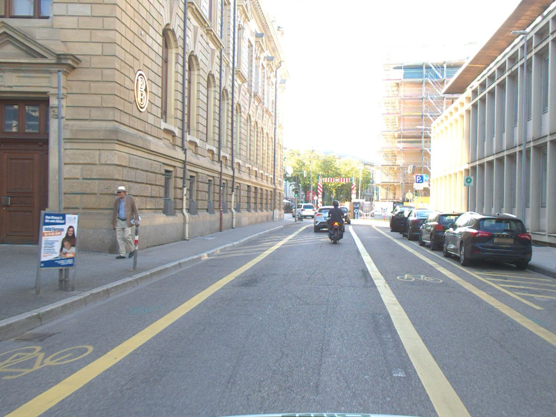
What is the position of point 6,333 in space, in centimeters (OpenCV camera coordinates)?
(-332, 145, 697)

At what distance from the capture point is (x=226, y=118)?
32.3 metres

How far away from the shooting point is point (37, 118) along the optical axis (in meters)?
16.2

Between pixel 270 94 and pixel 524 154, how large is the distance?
1144 inches

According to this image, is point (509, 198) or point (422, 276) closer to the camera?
point (422, 276)

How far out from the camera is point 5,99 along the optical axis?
16.0 m

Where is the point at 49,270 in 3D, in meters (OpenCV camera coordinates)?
(-4.44, 1.15, 11.06)

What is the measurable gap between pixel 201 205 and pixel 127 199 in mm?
11033

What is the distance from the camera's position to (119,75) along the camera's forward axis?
1590 cm

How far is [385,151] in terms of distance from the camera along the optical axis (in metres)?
69.9

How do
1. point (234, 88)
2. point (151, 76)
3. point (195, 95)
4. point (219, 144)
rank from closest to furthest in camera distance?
point (151, 76) < point (195, 95) < point (219, 144) < point (234, 88)

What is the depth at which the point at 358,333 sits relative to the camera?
673 cm

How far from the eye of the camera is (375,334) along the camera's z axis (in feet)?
21.9

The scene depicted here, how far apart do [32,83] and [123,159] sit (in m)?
3.04

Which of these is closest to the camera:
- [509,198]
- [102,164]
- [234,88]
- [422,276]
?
[422,276]

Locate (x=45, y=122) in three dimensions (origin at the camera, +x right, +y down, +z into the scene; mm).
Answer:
(-6613, -2326, 16175)

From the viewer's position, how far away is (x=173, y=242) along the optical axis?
20.2m

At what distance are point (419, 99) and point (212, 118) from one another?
45586 mm

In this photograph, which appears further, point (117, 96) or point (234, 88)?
point (234, 88)

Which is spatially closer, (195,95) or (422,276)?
(422,276)

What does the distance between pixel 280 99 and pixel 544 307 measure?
4965 centimetres

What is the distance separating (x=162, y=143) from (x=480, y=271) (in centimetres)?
1119

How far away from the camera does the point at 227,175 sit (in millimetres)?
31714
